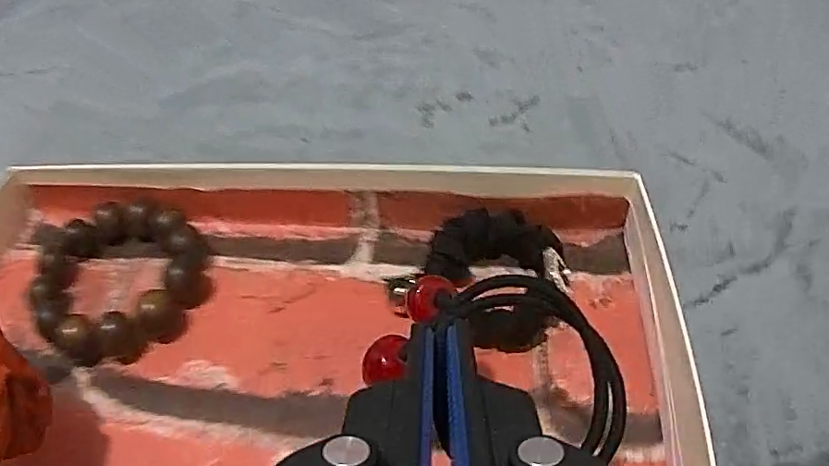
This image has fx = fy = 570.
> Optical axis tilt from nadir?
about 44 deg
